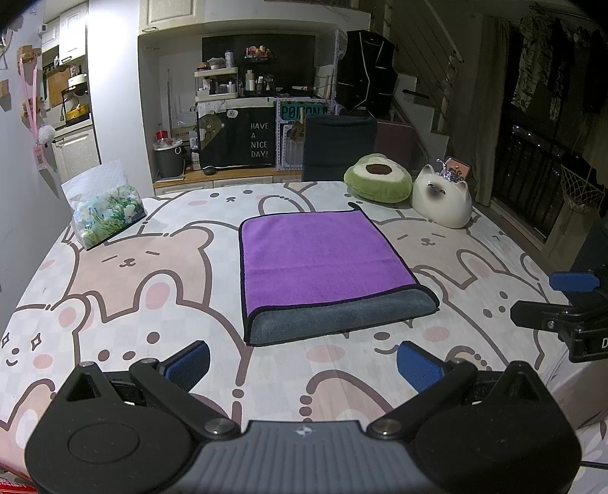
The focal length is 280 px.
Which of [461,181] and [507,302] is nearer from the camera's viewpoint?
[507,302]

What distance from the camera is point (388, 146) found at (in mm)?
1931

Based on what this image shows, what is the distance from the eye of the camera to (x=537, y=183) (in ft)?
6.458

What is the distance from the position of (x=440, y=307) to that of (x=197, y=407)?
1.454ft

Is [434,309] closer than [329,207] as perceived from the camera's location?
Yes

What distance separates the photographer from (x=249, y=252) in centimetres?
50.2

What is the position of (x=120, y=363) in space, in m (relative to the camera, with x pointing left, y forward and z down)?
(0.248, 0.316, 0.116)

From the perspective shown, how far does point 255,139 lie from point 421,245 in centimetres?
189.2

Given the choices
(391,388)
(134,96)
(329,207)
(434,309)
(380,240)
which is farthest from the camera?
(134,96)

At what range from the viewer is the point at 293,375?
33.2 centimetres

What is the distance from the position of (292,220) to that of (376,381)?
15.16 inches

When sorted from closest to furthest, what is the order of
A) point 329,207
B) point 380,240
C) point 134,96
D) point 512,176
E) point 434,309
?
point 434,309
point 380,240
point 329,207
point 134,96
point 512,176

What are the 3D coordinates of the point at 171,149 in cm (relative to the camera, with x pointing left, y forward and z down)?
(102.7, 189.5, -100.9)

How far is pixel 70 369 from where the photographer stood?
11.45 inches

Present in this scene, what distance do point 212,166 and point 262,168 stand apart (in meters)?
0.405

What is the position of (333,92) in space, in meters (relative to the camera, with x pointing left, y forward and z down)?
(-0.228, 1.796, -1.393)

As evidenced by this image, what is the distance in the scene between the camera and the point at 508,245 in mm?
598

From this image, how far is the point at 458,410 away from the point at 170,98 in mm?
2690

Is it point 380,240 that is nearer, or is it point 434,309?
point 434,309

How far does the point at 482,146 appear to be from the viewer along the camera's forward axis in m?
2.388

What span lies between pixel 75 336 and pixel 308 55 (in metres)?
2.558

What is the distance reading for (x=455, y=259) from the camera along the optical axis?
1.746 feet

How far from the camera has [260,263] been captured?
0.479 meters
